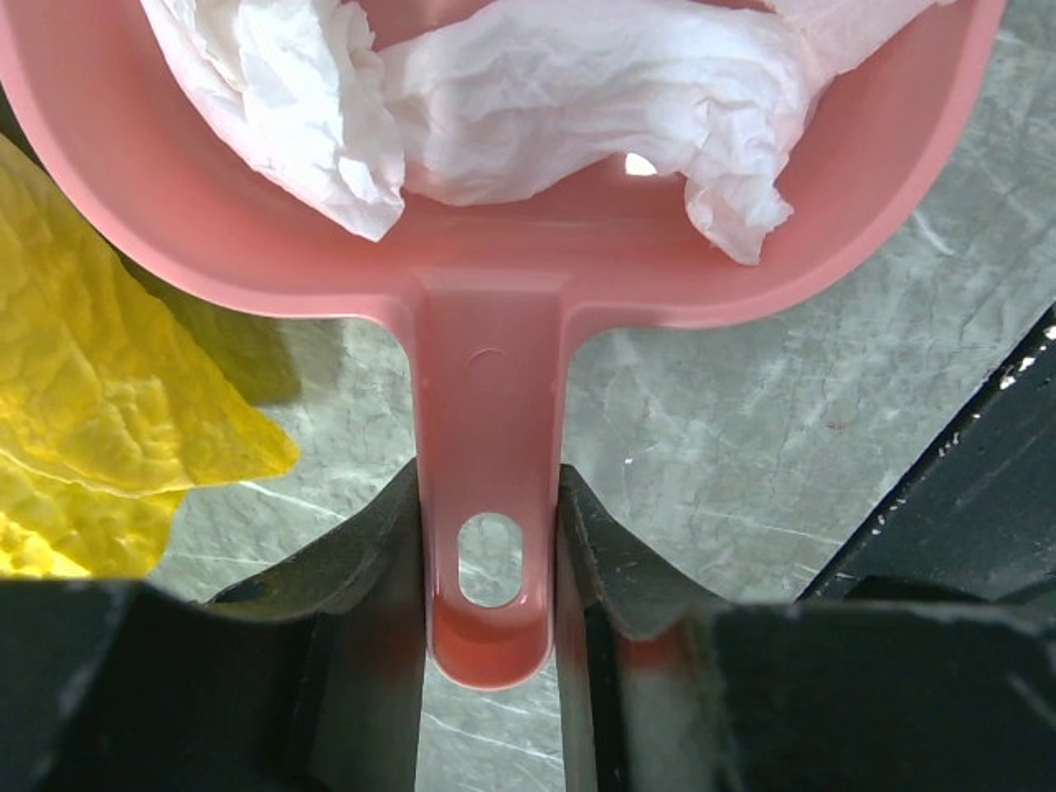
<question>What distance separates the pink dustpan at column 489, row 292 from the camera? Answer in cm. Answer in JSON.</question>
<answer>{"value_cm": 10.7}</answer>
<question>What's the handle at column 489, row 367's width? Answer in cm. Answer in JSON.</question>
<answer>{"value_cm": 2.5}</answer>
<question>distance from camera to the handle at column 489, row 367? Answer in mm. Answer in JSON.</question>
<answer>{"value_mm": 110}</answer>
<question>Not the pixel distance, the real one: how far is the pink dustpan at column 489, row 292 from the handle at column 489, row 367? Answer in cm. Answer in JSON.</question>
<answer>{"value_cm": 1.3}</answer>
